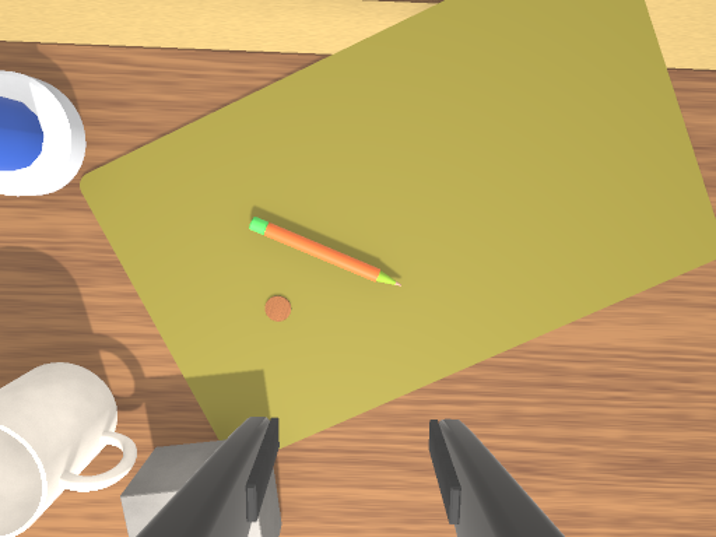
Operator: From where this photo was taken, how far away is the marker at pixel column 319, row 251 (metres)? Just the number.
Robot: 0.385
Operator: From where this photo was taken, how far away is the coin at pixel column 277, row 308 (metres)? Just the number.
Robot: 0.402
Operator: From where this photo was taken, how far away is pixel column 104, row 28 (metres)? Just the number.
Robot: 1.227
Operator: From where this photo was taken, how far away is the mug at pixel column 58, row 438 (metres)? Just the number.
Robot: 0.342
